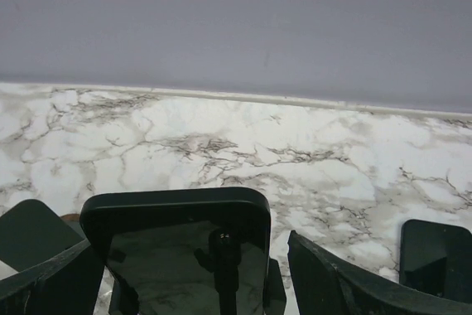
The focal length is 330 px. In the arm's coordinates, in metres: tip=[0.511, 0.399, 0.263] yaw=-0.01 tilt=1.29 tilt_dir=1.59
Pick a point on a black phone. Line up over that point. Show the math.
Black phone: at (435, 250)
Where the gripper would land: (195, 243)
Offset right in the picture ~ 0.233 m
Offset up in the picture ~ 0.048 m (as if seen from straight overhead; perspective puts the point's pixel below the landing spot)
Picture right, in the arm's axes = (cos(yaw), sin(yaw)) = (cos(-0.01), sin(-0.01)) = (1.000, -0.010)
Picture up, in the arm's axes = (-sin(yaw), cos(yaw)) = (0.010, 1.000)
Move = offset right * picture right + offset up * picture up = 0.233 * (1.000, -0.010) + 0.048 * (0.010, 1.000) = (0.233, 0.046) m
Target = tip + move = (0.511, 0.399) + (0.233, 0.046) = (0.744, 0.445) m
Length of the move = sqrt(0.233**2 + 0.046**2) = 0.237 m
Lined up before moving (within 0.02 m)? 0.237 >= 0.02, so no
